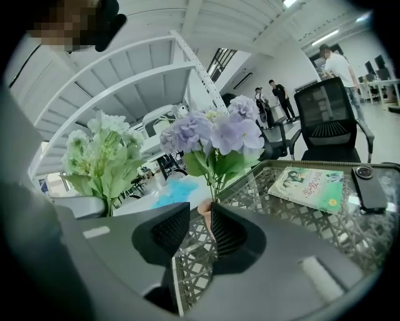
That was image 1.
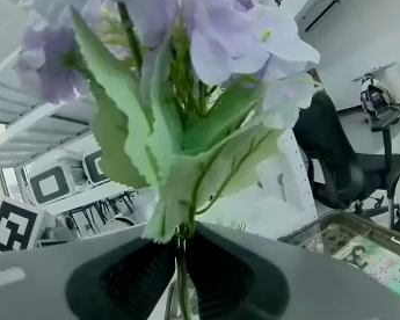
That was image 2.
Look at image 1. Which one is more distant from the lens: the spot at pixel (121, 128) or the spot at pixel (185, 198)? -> The spot at pixel (185, 198)
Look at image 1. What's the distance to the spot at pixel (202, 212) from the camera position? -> 6.5 in
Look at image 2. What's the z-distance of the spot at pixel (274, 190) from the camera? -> 39.0 in
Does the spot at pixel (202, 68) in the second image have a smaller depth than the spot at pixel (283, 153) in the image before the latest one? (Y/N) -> Y
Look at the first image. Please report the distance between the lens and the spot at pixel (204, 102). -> 28.9 in
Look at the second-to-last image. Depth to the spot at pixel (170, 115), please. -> 24.8 in
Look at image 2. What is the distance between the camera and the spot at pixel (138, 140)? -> 2.9 in
